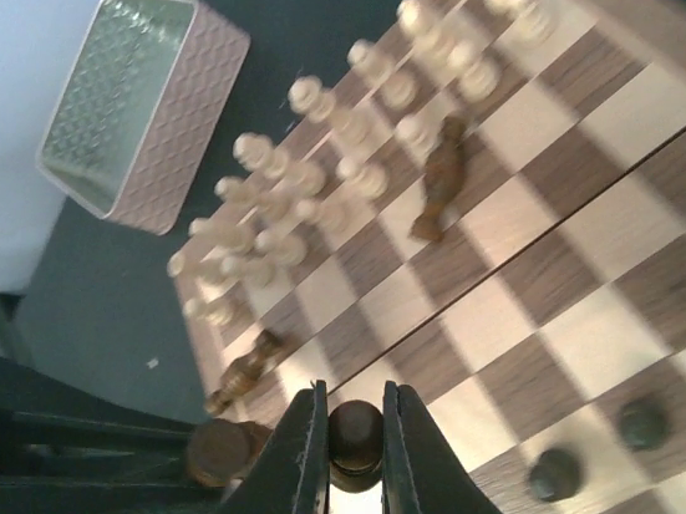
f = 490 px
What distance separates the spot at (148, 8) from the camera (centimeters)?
The depth is 41.9 centimeters.

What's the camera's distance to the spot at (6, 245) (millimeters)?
561 millimeters from the camera.

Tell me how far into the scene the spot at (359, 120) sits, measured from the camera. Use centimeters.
Roughly 24.8 centimeters from the viewpoint.

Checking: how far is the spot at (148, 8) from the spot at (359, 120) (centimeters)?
I'd say 29.0 centimeters.

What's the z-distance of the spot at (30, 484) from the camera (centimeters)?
Approximately 12.2 centimeters.

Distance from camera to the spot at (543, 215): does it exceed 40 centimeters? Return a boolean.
False

